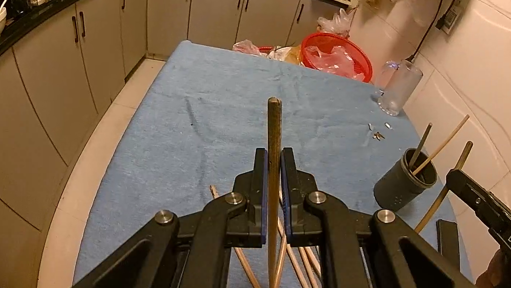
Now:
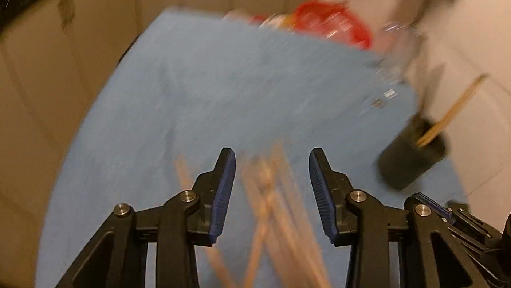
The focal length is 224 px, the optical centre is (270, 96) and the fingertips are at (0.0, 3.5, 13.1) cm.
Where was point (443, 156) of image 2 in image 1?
[434, 181]
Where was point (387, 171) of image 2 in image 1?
[384, 196]
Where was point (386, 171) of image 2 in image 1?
[383, 195]
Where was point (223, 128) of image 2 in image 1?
[248, 159]
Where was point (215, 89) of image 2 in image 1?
[238, 123]
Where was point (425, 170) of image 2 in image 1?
[417, 195]
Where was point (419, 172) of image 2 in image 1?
[412, 196]
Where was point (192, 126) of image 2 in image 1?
[220, 158]
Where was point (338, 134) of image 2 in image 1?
[344, 165]
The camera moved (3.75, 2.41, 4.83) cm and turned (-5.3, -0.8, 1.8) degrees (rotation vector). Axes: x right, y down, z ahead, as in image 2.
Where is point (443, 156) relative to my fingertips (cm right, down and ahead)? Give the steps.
In image 1: (434, 181)
Lens distortion: too large to triangulate
Estimated depth ≈ 23.3 cm
Right of the camera ≈ 24.0 cm
Down from the camera ≈ 8.2 cm
From the fingertips = (right, down, depth) - fingertips = (24.0, 8.2, 23.3) - (0.0, 3.5, 13.1) = (24.0, 4.7, 10.2) cm
Between the fingers? no
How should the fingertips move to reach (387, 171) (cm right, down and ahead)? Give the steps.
In image 1: (384, 196)
Lens distortion: too large to triangulate
Estimated depth ≈ 28.6 cm
Right of the camera ≈ 17.5 cm
Down from the camera ≈ 11.0 cm
From the fingertips = (right, down, depth) - fingertips = (17.5, 11.0, 28.6) - (0.0, 3.5, 13.1) = (17.5, 7.5, 15.5) cm
Between the fingers? no
